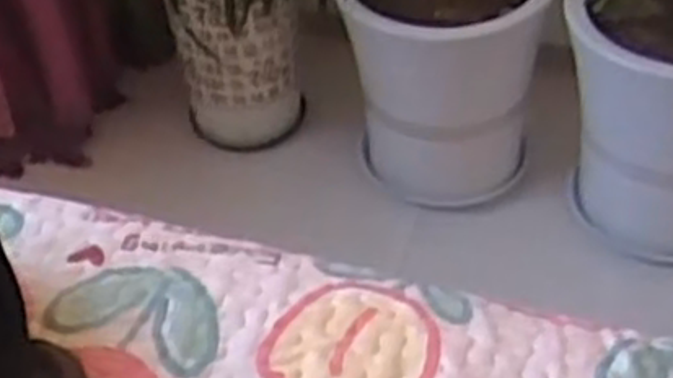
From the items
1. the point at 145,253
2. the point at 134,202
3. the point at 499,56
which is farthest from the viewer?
the point at 134,202

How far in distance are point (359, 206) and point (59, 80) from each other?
0.525m

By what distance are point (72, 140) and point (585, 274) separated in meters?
0.865

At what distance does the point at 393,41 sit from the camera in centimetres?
150.5

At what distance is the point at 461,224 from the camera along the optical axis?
173.9 cm

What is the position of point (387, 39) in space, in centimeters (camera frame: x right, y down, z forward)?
(6.9, -20.5, 150.4)

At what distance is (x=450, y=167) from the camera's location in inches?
66.82

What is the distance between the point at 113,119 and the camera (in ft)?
6.149

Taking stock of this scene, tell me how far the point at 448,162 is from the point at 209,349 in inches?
37.08

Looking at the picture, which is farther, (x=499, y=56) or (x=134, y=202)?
(x=134, y=202)

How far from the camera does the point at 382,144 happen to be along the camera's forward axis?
1705 mm

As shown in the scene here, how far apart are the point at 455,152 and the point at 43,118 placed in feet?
2.271

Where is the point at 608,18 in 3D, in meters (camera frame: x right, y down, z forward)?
(0.377, -0.238, 1.539)

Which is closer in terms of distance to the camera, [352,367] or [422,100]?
[352,367]

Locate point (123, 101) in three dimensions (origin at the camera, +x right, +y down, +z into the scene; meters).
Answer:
(-0.385, -0.157, 1.951)

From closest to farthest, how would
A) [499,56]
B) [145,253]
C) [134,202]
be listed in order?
[145,253], [499,56], [134,202]

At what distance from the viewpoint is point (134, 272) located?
2.828 feet

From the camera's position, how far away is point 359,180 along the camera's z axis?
5.792ft

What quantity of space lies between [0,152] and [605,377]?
4.318 feet

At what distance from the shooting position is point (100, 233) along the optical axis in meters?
0.901

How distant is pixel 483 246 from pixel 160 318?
0.952 meters

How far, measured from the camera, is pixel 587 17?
144.0 cm

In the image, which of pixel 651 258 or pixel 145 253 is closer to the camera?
pixel 145 253
